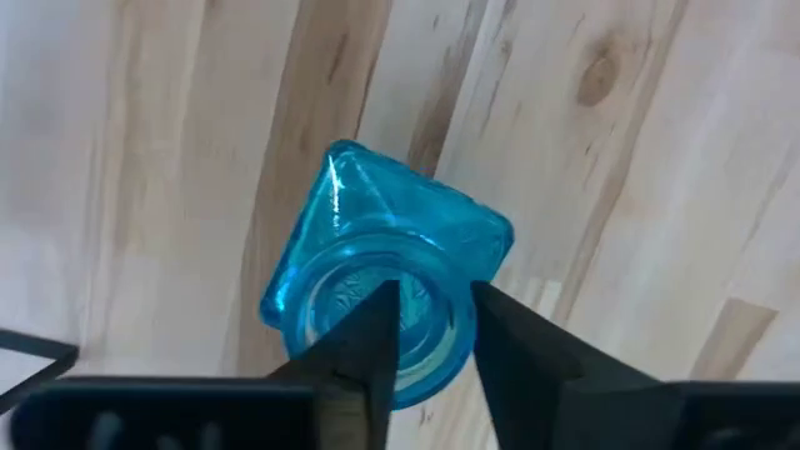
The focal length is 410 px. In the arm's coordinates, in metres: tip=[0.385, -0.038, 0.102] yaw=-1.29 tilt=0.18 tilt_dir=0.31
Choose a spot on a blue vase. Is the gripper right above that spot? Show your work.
Blue vase: at (348, 249)
Where the gripper would land: (440, 299)
Offset right in the picture ≈ -0.024 m
Offset up in the picture ≈ 0.015 m
Picture right, in the arm's axes = (cos(yaw), sin(yaw)) = (cos(-1.29), sin(-1.29)) = (0.277, -0.961)
Picture up, in the arm's axes = (-sin(yaw), cos(yaw)) = (0.961, 0.277)
Move = offset right * picture right + offset up * picture up = -0.024 * (0.277, -0.961) + 0.015 * (0.961, 0.277) = (0.008, 0.027) m
Target = tip + move = (0.385, -0.038) + (0.008, 0.027) = (0.393, -0.011) m
Length of the move = sqrt(0.008^2 + 0.027^2) = 0.028 m
Lined up (within 0.02 m)? 0.028 >= 0.02, so no
